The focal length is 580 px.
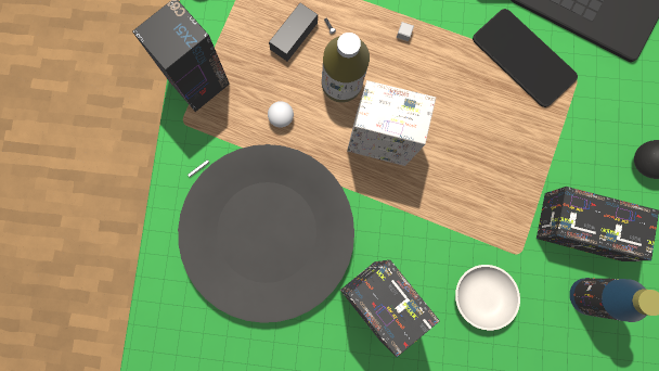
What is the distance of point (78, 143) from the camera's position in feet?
5.123

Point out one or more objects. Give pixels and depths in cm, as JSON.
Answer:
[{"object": "box", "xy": [183, 53], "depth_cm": 70.4}, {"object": "ball", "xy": [280, 114], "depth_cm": 85.9}]

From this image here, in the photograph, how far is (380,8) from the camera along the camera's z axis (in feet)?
3.052

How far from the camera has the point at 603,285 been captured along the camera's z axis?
2.598ft

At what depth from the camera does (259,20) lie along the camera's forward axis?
0.920 metres

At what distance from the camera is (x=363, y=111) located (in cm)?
74.3

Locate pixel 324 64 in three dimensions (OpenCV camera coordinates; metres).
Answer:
(-0.007, -0.167, 0.796)

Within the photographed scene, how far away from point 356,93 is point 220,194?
0.256 m

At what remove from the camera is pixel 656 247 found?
89.2 cm

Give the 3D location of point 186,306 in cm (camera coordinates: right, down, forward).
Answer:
(-21.1, 17.8, 85.3)

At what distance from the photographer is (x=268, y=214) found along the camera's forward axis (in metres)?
0.873

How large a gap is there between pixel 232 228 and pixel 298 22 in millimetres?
332

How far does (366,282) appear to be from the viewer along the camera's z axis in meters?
0.700
